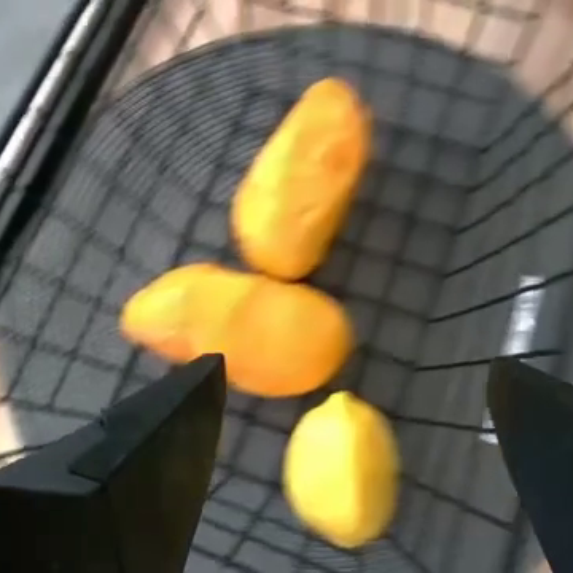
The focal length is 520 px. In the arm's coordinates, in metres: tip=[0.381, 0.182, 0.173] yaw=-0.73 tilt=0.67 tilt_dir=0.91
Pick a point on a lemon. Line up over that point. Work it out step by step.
Lemon: pixel (339, 476)
Where the gripper would land: (360, 423)
Error right in the picture: about -0.010 m
Error up in the picture: about -0.024 m
Picture right, in the arm's axes = (cos(yaw), sin(yaw)) = (cos(-0.73), sin(-0.73)) = (0.745, -0.667)
Picture up, in the arm's axes = (-sin(yaw), cos(yaw)) = (0.667, 0.745)
Move = error right * picture right + error up * picture up = -0.010 * (0.745, -0.667) + (-0.024) * (0.667, 0.745) = (-0.023, -0.011) m
Goal = tip + move = (0.381, 0.182) + (-0.023, -0.011) = (0.358, 0.171) m
Distance to move = sqrt((-0.023)^2 + (-0.011)^2) = 0.025 m
Already lined up (within 0.02 m)? 0.025 >= 0.02, so no
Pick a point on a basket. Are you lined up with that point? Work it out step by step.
Basket: pixel (473, 271)
Where the gripper would land: (360, 423)
Error right in the picture: about 0.069 m
Error up in the picture: about 0.088 m
Picture right, in the arm's axes = (cos(yaw), sin(yaw)) = (cos(-0.73), sin(-0.73)) = (0.745, -0.667)
Picture up, in the arm's axes = (-sin(yaw), cos(yaw)) = (0.667, 0.745)
Move = error right * picture right + error up * picture up = 0.069 * (0.745, -0.667) + 0.088 * (0.667, 0.745) = (0.110, 0.020) m
Goal = tip + move = (0.381, 0.182) + (0.110, 0.020) = (0.491, 0.202) m
Distance to move = sqrt(0.110^2 + 0.020^2) = 0.112 m
Lined up (within 0.02 m)? 0.112 >= 0.02, so no
